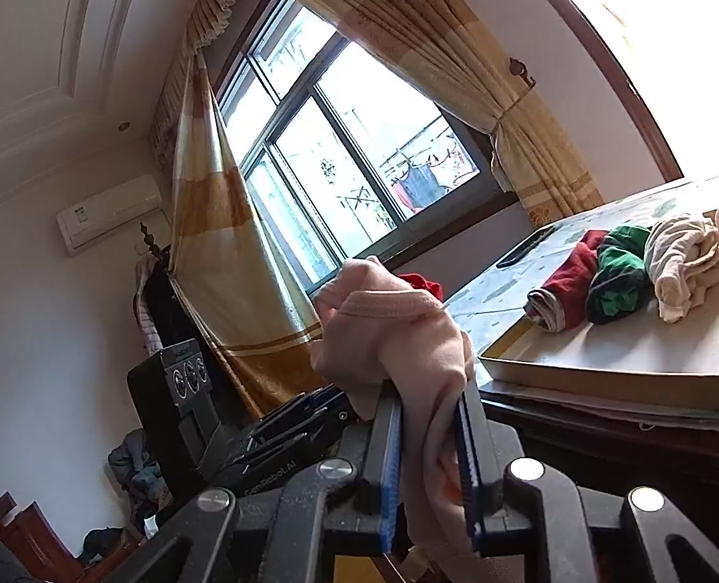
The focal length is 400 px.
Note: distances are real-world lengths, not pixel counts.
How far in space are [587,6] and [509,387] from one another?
1.219m

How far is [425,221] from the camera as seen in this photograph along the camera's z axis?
1620 mm

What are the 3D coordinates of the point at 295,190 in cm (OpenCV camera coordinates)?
(-35.2, -53.8, 209.6)

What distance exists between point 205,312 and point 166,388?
198.0cm

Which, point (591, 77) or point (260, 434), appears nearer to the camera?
point (260, 434)

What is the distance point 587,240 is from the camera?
404 mm

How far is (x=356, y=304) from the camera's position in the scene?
11.7 centimetres

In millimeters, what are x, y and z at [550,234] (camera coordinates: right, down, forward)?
(403, -122, 780)

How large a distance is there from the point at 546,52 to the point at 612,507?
130.6 centimetres

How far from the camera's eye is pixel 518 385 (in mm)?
344

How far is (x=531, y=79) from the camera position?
1051 millimetres

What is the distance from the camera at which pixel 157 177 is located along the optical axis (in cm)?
252.4

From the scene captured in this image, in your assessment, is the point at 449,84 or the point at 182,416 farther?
the point at 449,84

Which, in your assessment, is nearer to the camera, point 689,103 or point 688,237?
point 688,237

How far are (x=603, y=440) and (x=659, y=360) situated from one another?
78 millimetres

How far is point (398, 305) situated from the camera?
4.50 inches

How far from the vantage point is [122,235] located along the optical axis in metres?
2.352

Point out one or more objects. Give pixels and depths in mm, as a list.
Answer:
- pink underwear (401,342): 112 mm
